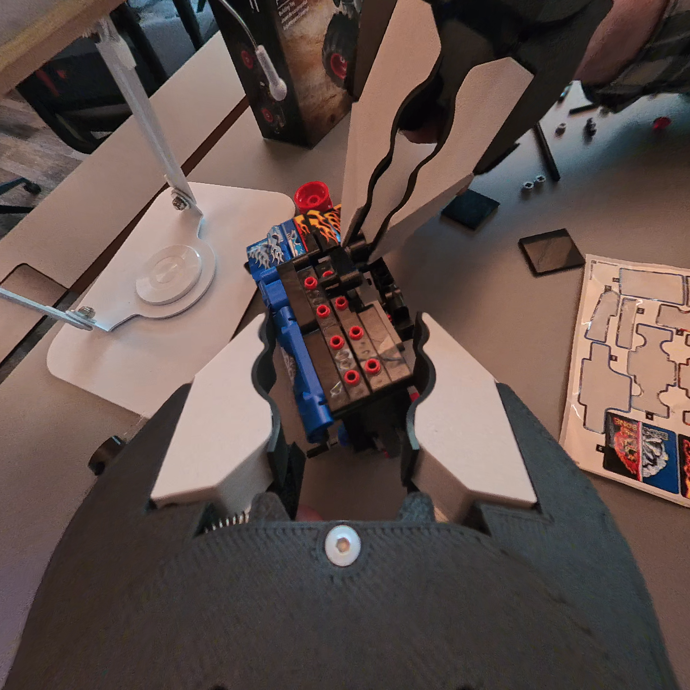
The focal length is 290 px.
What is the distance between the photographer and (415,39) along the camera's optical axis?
0.119 meters

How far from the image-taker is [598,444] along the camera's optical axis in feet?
0.520

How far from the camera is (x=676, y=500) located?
144 mm

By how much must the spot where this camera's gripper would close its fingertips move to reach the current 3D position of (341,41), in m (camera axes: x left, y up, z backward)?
(0.004, 0.259, -0.110)

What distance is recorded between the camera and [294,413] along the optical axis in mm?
199

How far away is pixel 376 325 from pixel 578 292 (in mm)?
166

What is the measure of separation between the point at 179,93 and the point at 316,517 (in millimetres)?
548

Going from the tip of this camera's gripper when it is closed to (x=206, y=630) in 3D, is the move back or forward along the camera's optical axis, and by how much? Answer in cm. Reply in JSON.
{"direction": "back", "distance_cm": 11.1}

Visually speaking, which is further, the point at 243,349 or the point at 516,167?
the point at 516,167

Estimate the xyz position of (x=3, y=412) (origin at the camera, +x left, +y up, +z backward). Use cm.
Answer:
(28.7, -5.7, -24.4)

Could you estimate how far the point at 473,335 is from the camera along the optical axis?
0.646 ft

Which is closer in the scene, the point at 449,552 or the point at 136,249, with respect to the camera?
the point at 449,552

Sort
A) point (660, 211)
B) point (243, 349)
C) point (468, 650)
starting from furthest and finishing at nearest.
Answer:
point (660, 211) → point (243, 349) → point (468, 650)

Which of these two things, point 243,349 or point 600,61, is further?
point 600,61

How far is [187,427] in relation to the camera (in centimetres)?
7.5

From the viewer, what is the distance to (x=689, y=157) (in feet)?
0.713

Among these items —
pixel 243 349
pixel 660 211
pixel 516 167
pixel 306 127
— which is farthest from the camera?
pixel 306 127

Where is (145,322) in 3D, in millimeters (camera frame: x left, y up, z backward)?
(172, 20, -249)

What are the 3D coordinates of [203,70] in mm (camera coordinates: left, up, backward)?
(200, 389, -411)

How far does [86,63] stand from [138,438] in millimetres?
1170

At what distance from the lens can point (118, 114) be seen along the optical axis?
32.96 inches

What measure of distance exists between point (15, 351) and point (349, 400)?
1.164 feet

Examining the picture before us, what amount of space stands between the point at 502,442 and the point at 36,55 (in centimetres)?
23.0

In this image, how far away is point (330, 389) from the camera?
0.358 ft

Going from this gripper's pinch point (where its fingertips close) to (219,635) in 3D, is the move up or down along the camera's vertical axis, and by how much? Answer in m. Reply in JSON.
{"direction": "down", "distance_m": 0.056}

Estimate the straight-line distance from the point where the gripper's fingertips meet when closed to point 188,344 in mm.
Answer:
151

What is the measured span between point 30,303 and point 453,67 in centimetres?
27.8
